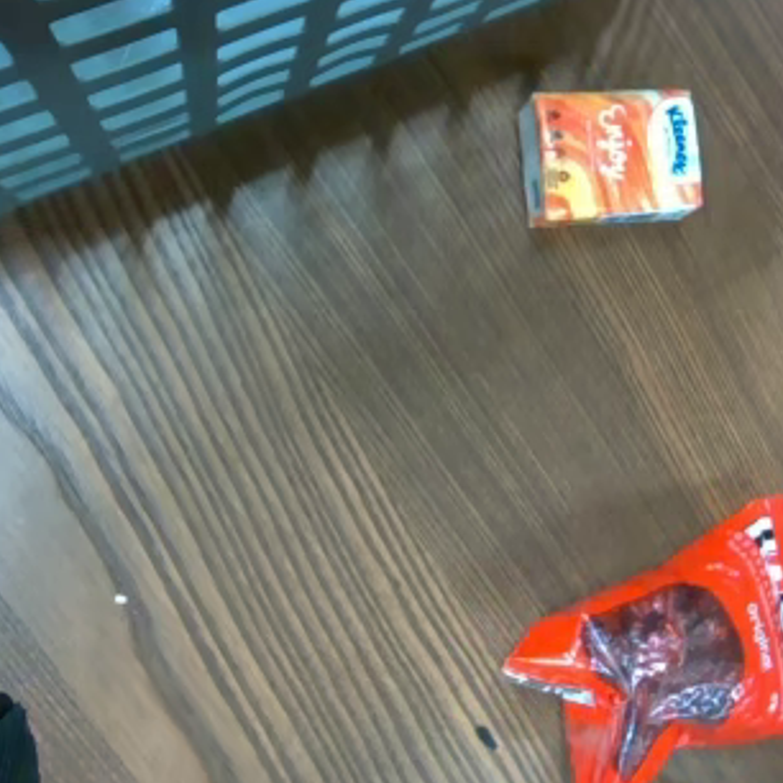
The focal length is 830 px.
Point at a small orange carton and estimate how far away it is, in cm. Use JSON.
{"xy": [610, 144], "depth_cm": 35.0}
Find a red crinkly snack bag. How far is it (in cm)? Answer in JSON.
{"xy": [694, 658], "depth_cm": 34.3}
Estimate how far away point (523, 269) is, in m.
0.371
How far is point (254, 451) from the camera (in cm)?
34.7
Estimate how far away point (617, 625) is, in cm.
34.1
